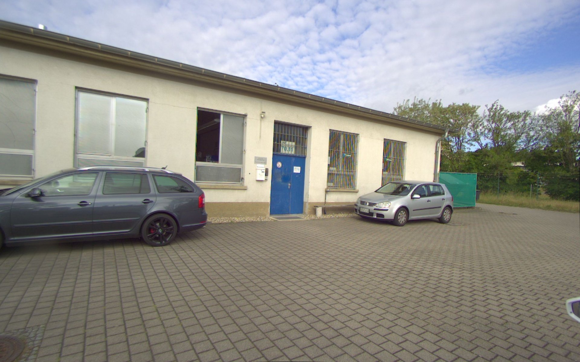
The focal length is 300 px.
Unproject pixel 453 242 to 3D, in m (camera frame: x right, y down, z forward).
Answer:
(3.88, 1.37, 7.16)

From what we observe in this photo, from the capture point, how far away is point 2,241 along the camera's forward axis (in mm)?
4569

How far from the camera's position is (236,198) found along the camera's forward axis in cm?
964

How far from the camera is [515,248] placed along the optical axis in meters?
6.84

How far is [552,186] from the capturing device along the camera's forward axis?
32.6 meters

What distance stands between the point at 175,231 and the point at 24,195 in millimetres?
2540

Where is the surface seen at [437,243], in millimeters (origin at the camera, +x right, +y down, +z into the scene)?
(3368, 1341, 6893)

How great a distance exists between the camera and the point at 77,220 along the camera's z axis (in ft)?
16.6

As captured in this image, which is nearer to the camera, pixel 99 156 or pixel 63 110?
pixel 63 110

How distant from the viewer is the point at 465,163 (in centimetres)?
3984

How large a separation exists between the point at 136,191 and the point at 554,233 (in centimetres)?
1231

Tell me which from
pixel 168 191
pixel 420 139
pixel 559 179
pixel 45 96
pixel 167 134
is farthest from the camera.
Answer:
pixel 559 179

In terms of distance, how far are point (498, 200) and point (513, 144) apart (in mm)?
20253

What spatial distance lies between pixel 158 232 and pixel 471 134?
1707 inches

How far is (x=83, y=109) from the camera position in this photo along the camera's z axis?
294 inches

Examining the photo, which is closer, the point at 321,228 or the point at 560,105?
the point at 321,228

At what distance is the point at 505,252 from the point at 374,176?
23.1 feet

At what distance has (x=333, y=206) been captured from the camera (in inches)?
468

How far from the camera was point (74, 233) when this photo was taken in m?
5.08

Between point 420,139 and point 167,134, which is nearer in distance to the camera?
point 167,134

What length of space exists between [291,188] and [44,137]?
284 inches

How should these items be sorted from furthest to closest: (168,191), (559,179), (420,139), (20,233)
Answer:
(559,179) → (420,139) → (168,191) → (20,233)

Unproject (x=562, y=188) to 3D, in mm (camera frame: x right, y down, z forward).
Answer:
(29161, 550, 32036)
